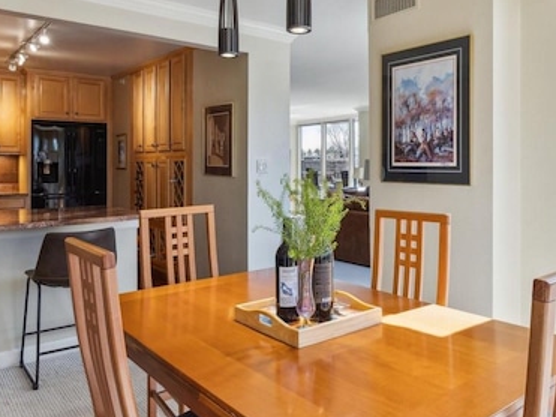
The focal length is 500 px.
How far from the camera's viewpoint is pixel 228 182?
15.1 feet

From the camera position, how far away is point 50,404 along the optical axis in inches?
112

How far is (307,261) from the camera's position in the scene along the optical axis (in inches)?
62.7

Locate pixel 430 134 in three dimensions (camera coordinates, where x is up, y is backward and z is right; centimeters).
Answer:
(42, -272, 87)

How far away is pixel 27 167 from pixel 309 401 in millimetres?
5766

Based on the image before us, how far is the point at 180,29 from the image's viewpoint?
383 cm

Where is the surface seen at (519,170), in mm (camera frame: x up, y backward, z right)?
(207, -2577, 1304)

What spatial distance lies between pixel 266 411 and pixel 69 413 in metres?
2.05

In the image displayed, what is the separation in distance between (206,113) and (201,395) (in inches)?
154

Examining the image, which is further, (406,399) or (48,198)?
(48,198)

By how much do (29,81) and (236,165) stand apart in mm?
3087

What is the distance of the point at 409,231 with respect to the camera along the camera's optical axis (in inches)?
84.1

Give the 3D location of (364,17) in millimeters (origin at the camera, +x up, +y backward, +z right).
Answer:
(1584, -3991, 725)

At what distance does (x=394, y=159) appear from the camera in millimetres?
2951

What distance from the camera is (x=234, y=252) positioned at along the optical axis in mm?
4563

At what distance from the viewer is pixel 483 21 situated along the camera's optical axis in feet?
7.97

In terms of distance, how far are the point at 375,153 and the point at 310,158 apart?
950cm

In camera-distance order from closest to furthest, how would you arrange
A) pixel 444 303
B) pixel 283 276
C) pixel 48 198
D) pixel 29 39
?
pixel 283 276, pixel 444 303, pixel 29 39, pixel 48 198

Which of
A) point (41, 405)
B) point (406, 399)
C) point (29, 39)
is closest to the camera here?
point (406, 399)

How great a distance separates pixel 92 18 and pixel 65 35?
1206mm

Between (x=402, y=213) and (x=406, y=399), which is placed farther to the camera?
(x=402, y=213)

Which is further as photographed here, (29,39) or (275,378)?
(29,39)

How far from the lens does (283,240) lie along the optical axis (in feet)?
5.32
